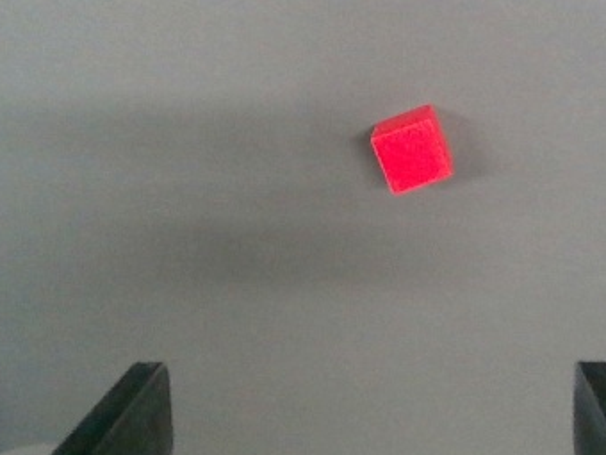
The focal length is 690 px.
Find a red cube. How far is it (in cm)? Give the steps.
Pixel: (409, 141)
Edge pixels: (399, 116), (425, 184)
Size in pixels = sqrt((425 - 399)**2 + (184 - 116)**2) = 73 px
Physical size ~ 4.1 cm
Depth = focal length * physical size / size in pixels = 690 * 4.1 / 73 = 38.8 cm
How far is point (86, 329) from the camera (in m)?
0.460
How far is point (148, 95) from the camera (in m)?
0.416
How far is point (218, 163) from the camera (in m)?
0.425
